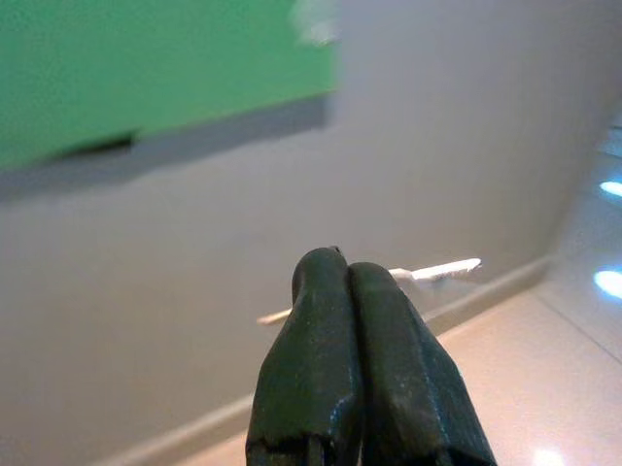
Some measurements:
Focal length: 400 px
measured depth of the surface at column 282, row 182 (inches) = 20.3
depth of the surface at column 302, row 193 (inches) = 21.4
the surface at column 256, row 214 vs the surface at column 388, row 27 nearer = surface at column 388, row 27
